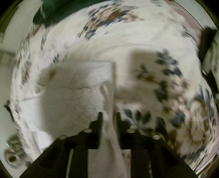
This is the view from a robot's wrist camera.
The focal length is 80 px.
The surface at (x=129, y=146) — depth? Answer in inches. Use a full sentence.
From where the picture was taken, the surface at (x=129, y=146) is about 2.7 in away.
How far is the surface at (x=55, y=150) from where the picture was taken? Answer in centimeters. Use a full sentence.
The surface at (x=55, y=150) appears at a camera distance of 4.7 cm.
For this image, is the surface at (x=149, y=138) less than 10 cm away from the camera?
Yes
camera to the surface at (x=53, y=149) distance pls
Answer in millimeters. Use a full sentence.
In this image, the depth of the surface at (x=53, y=149) is roughly 48 mm.
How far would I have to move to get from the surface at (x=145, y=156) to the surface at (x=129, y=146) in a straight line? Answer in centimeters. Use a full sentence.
A straight line from the surface at (x=145, y=156) to the surface at (x=129, y=146) would be 2.8 cm long.
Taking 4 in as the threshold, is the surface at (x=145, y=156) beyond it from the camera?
No
